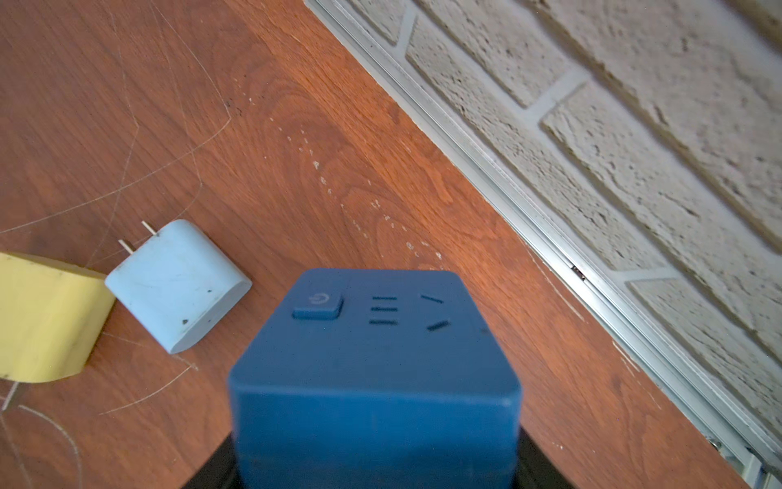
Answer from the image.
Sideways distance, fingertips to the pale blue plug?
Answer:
9.4cm left, roughly.
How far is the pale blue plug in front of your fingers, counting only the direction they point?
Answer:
Something like 4.1cm.
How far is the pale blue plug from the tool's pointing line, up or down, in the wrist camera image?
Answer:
1.4cm up.
